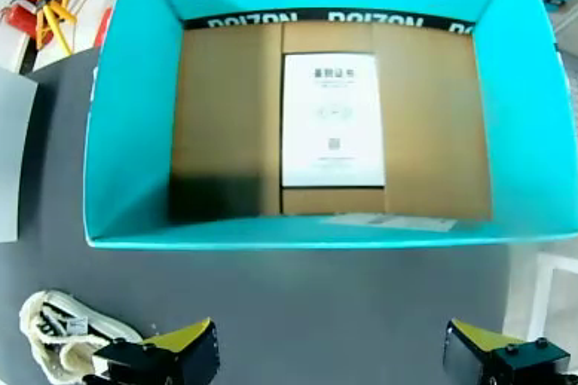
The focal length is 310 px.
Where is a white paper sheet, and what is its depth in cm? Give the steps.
Pixel: (333, 118)
Opposite edges: (283, 120), (381, 120)
Apparent span = 381 − 283 = 98 px
Real span ≈ 11.3 cm
Depth = focal length × real span ÷ apparent span = 310 × 11.3 ÷ 98 = 35.7 cm
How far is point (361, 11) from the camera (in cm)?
31.8
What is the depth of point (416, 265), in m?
0.352
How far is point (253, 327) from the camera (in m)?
0.350
